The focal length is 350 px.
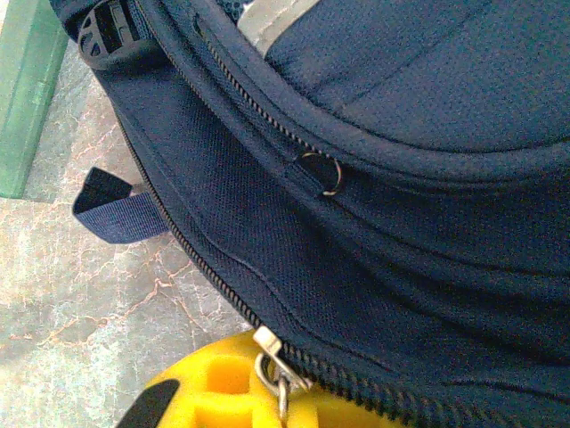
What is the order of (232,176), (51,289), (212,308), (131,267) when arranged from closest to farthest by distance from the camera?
(232,176), (212,308), (131,267), (51,289)

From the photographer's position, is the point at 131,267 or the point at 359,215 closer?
the point at 359,215

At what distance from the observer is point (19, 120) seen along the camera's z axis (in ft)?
0.941

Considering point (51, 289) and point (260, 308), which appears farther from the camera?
point (51, 289)

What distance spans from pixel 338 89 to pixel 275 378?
0.065m

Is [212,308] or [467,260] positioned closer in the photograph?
[467,260]

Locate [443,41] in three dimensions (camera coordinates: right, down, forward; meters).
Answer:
(0.033, -0.036, 0.074)

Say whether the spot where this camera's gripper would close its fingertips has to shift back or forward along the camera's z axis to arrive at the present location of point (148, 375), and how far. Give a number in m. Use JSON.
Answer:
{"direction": "forward", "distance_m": 0.099}

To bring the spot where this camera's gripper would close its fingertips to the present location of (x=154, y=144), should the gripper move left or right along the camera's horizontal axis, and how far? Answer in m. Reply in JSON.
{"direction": "left", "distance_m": 0.043}

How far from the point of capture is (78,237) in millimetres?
248

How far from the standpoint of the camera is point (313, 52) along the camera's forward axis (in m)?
0.084

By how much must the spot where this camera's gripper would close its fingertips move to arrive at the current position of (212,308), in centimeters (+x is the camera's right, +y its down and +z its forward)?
(-3.8, 1.2, 7.7)

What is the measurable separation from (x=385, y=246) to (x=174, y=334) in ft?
0.456

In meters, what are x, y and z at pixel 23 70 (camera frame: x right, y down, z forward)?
(-0.215, -0.114, 0.280)

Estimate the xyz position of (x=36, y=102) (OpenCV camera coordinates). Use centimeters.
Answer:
(-21.1, -9.1, 28.8)

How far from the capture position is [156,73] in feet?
0.412

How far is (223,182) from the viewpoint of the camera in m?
0.102

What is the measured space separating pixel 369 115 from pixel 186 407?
0.068 m

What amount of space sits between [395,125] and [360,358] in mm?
51

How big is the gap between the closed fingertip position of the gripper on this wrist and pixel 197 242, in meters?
0.037

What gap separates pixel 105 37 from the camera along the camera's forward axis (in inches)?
5.03

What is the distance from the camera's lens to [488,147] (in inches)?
2.82

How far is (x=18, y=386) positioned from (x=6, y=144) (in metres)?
0.197

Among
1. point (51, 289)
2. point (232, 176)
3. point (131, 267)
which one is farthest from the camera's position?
point (51, 289)

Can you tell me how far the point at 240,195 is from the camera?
0.100 m

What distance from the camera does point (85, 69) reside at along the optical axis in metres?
0.271
